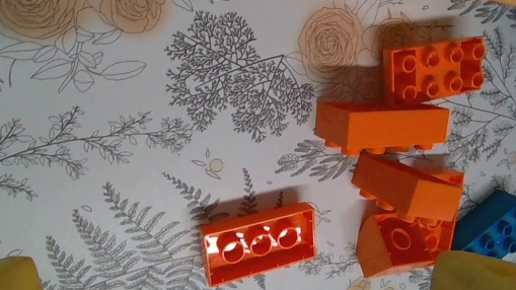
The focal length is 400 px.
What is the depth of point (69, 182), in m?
0.189
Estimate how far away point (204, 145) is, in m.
0.206
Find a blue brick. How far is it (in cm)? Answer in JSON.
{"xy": [493, 230], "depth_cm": 26.2}
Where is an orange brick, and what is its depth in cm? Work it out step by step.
Pixel: (434, 70)
Endpoints: (431, 43), (438, 97)
Apparent size = sqrt((438 - 431)^2 + (97 - 43)^2) = 54 px
Physical size ≈ 3.0 cm
Depth = focal length * physical size / apparent size = 400 * 3.0 / 54 = 22.2 cm
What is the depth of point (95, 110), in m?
0.186
